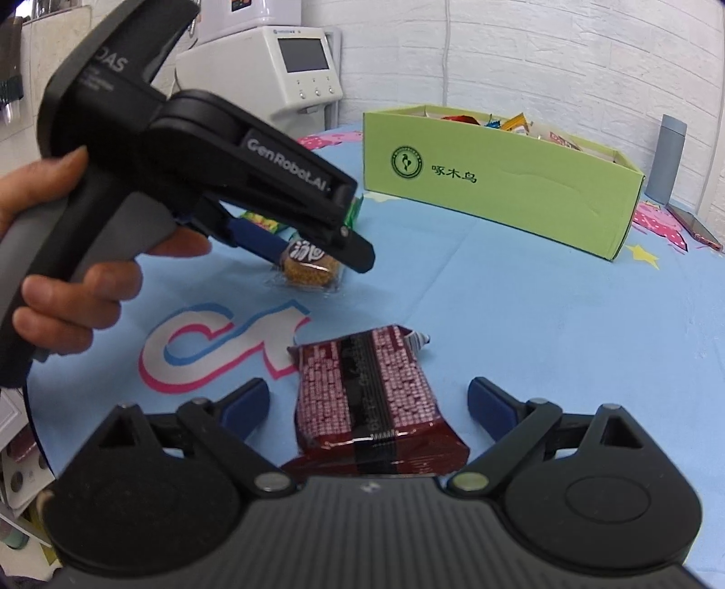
**Measure how much further back the small grey screen seen at [304, 69] is relative to the large pink-and-blue logo seen at [217, 348]. Measure in inches. Format: JSON**
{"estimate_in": 18.9}

**Measure how much further back the spot at [439, 211] is relative to the spot at [482, 353]. Measure in inches. Format: JSON**
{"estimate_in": 5.8}

**Measure how much further back the spot at [352, 22] is relative to the spot at [279, 352]. Measure in inches. Format: JSON**
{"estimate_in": 19.2}

**Let me know the depth of the spot at [441, 40]. Measure in inches. Format: JSON**
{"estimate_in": 24.0}

